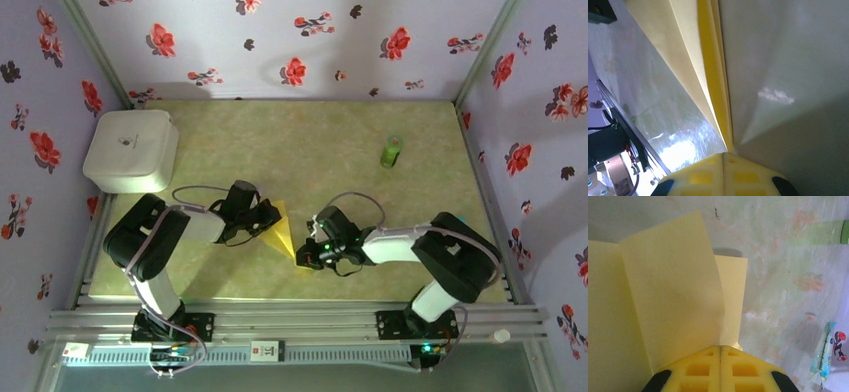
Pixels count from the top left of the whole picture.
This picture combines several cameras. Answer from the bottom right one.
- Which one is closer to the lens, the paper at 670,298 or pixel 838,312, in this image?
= paper at 670,298
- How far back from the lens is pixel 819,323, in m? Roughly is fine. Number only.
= 0.32
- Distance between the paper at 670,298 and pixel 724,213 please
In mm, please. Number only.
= 51
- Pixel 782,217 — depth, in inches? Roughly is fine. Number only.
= 5
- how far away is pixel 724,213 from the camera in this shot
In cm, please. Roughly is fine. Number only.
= 8
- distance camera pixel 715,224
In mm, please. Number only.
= 78
